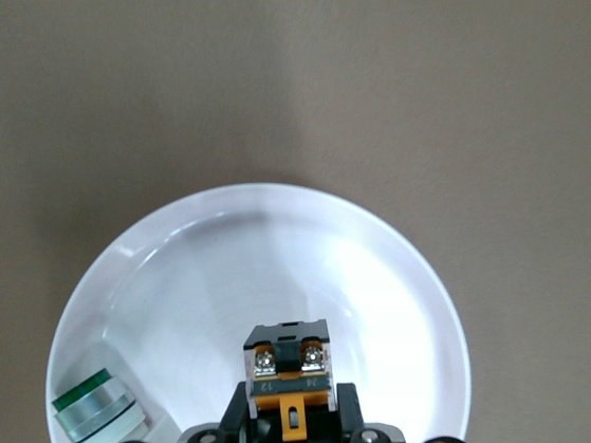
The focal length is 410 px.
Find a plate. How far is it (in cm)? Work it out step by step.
Pixel: (228, 259)
Edge pixels: (55, 336), (453, 307)
Apparent size = √((453 − 55)² + (336 − 307)²) = 399 px
Physical size ≈ 17.3 cm
Distance = focal length × physical size ÷ apparent size = 410 × 17.3 ÷ 399 = 17.8 cm
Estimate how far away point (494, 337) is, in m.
0.204
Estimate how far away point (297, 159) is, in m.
0.194
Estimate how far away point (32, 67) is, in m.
0.184
